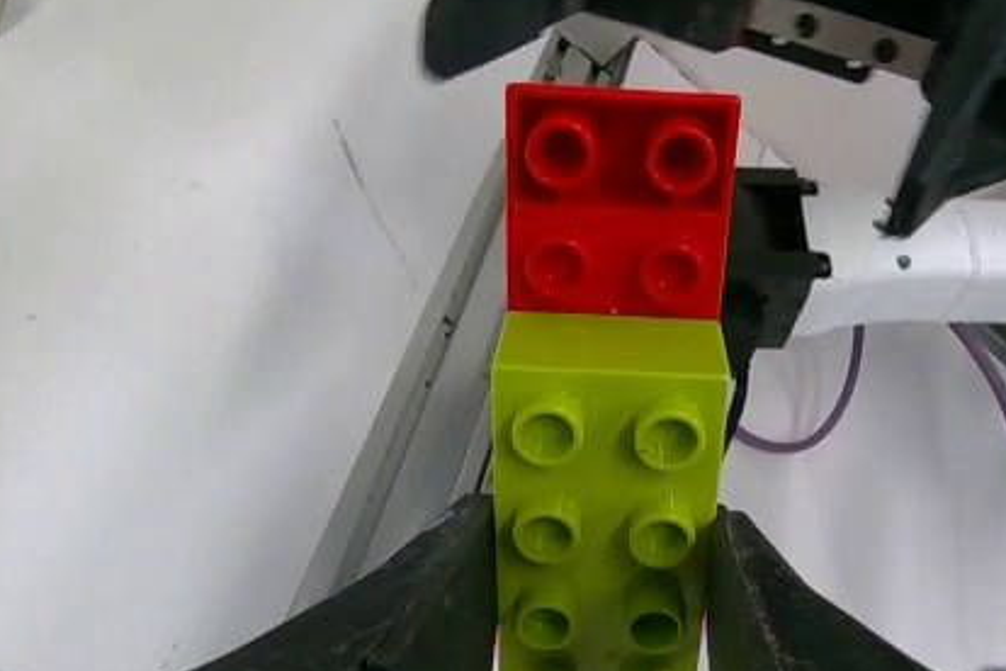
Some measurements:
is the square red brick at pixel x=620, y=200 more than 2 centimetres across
yes
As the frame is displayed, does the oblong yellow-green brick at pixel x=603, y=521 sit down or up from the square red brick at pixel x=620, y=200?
down
